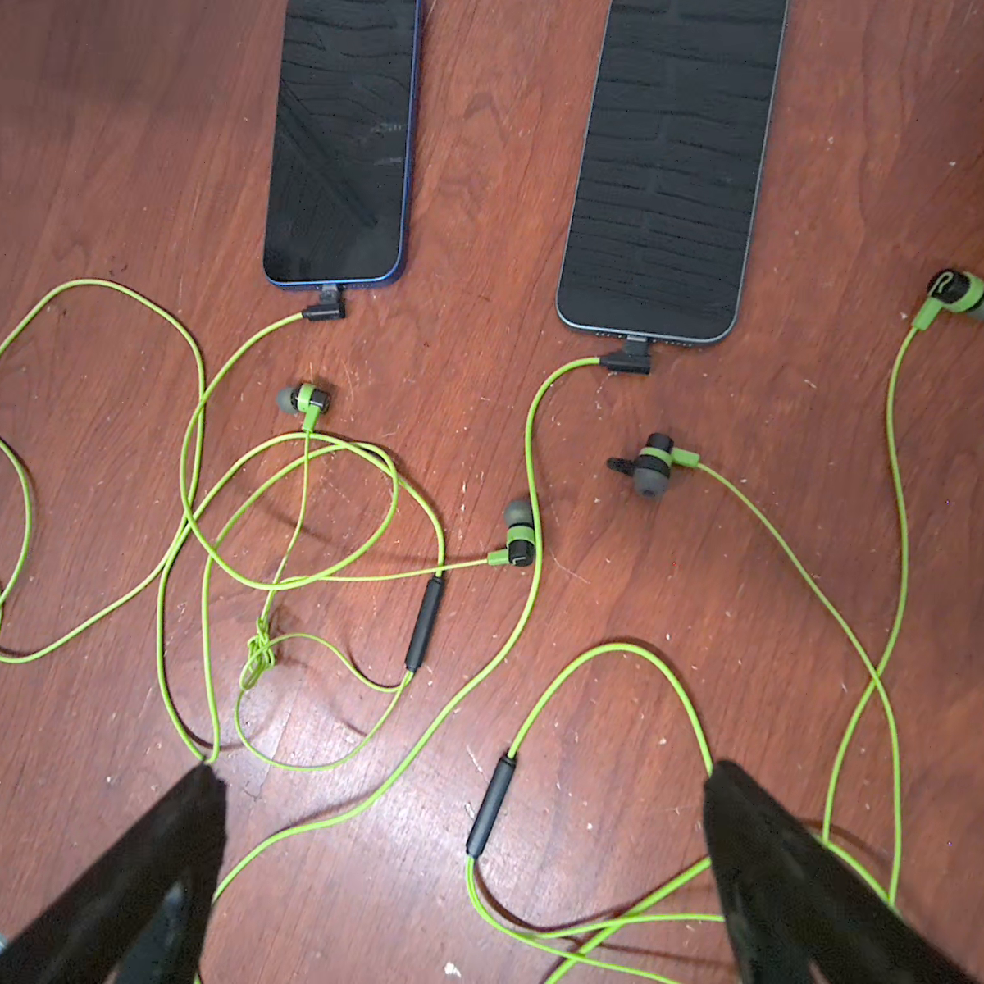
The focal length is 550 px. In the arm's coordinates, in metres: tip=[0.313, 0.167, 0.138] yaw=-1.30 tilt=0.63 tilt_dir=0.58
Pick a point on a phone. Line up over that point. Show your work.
Phone: at (686, 70)
Going straight down, the gripper lands at: (537, 666)
Gap right in the image ≈ 0.063 m
Gap up in the image ≈ 0.225 m
Image right, in the arm's axes = (cos(yaw), sin(yaw)) = (cos(-1.30), sin(-1.30)) = (0.267, -0.964)
Image up, in the arm's axes = (-sin(yaw), cos(yaw)) = (0.964, 0.267)
Move = gap right × image right + gap up × image up = 0.063 × (0.267, -0.964) + 0.225 × (0.964, 0.267) = (0.234, -0.001) m
Goal = tip + move = (0.313, 0.167) + (0.234, -0.001) = (0.547, 0.166) m
Length of the move = √(0.234² + (-0.001)²) = 0.234 m
Lined up to begin with (within 0.02 m)? 0.234 ≥ 0.02, so no
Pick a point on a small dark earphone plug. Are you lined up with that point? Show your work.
Small dark earphone plug: at (659, 456)
Going straight down, the gripper lands at: (537, 666)
Gap right in the image ≈ 0.047 m
Gap up in the image ≈ 0.074 m
Image right, in the arm's axes = (cos(yaw), sin(yaw)) = (cos(-1.30), sin(-1.30)) = (0.267, -0.964)
Image up, in the arm's axes = (-sin(yaw), cos(yaw)) = (0.964, 0.267)
Move = gap right × image right + gap up × image up = 0.047 × (0.267, -0.964) + 0.074 × (0.964, 0.267) = (0.084, -0.026) m
Goal = tip + move = (0.313, 0.167) + (0.084, -0.026) = (0.397, 0.141) m
Length of the move = √(0.084² + (-0.026)²) = 0.088 m
Lined up (within 0.02 m)? 0.088 ≥ 0.02, so no
